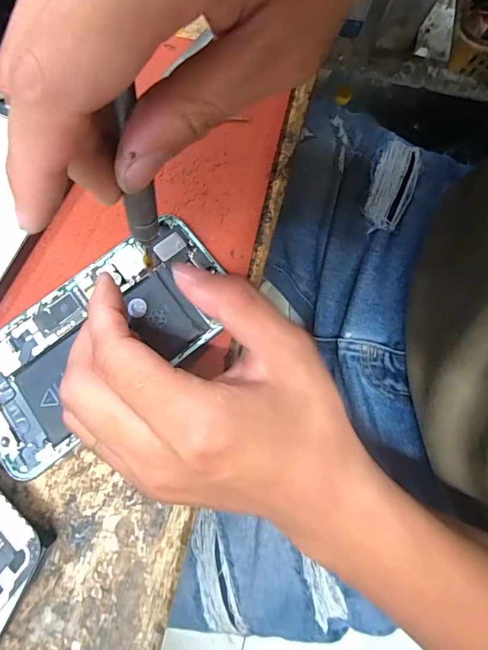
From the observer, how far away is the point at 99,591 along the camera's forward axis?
0.223 meters

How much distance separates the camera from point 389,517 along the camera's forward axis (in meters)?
0.213

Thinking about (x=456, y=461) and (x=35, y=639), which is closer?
(x=35, y=639)

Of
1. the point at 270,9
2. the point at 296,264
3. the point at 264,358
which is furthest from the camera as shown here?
the point at 296,264

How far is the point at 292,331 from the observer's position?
195 mm

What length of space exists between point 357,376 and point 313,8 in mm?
325

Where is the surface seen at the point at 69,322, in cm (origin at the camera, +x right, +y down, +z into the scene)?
(-9.8, -0.4, 22.8)

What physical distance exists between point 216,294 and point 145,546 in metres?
0.131

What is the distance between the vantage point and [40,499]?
0.739ft

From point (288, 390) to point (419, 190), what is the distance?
0.297 m

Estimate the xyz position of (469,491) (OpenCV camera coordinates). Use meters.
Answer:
(0.147, 0.104, 0.345)

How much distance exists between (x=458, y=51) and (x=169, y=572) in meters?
0.554

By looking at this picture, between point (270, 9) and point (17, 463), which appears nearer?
point (270, 9)

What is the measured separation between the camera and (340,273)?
415 millimetres

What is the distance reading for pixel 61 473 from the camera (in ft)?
0.751

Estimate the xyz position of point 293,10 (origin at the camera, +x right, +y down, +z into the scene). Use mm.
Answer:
(13, -84, 101)

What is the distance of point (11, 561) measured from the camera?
20.3 cm

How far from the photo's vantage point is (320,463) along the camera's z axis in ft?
0.650

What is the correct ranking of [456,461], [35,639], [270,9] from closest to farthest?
[270,9] < [35,639] < [456,461]

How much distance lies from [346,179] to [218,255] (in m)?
0.206

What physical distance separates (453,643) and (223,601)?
0.741 feet

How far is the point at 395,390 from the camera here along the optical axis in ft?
1.256

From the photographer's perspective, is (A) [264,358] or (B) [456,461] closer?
(A) [264,358]
